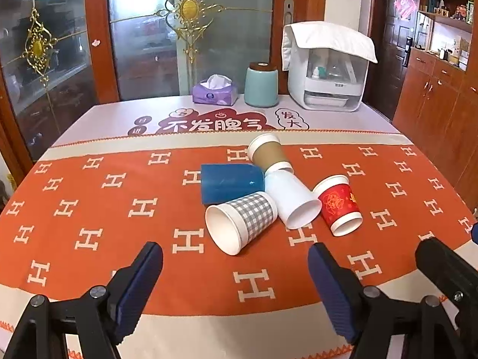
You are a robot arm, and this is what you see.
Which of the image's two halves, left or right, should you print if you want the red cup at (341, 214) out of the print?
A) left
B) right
A)
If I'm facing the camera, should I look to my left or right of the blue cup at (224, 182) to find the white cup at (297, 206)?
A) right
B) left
B)
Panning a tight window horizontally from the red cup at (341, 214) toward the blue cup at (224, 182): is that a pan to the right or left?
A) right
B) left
B)
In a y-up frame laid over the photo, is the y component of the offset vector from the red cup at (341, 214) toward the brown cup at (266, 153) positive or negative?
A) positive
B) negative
A)
